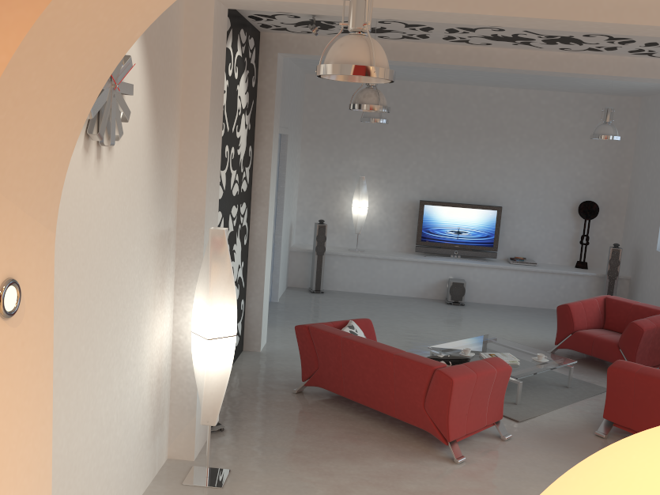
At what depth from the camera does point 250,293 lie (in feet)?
25.8

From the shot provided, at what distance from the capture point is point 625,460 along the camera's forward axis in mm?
1864

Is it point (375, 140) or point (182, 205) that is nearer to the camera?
point (182, 205)

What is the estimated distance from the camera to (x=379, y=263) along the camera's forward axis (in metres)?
11.5

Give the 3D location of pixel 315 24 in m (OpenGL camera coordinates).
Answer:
(-0.13, 2.12, -6.69)

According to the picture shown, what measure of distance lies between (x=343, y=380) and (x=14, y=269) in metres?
4.67

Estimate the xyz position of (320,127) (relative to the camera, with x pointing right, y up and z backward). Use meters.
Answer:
(-0.16, 2.01, -11.81)

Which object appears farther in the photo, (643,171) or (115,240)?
(643,171)

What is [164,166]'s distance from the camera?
4.57m

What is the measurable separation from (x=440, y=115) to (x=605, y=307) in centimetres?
441

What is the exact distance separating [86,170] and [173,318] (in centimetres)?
189

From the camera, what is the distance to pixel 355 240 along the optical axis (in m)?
12.0

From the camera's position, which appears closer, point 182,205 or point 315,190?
point 182,205

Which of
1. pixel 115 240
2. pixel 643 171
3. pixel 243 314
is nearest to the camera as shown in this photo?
pixel 115 240

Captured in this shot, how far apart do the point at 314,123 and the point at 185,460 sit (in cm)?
760

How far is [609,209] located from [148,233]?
9.30m

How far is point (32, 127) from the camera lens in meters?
1.69

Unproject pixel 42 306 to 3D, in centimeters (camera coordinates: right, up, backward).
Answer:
(-80, -16, -197)

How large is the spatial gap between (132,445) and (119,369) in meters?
0.63

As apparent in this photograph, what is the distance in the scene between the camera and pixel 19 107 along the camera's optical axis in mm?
1589

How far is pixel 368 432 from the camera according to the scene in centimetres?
592

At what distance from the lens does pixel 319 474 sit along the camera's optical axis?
5.13 m

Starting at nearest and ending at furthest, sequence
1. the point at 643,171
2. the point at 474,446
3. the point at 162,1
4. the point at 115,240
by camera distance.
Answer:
the point at 162,1 → the point at 115,240 → the point at 474,446 → the point at 643,171
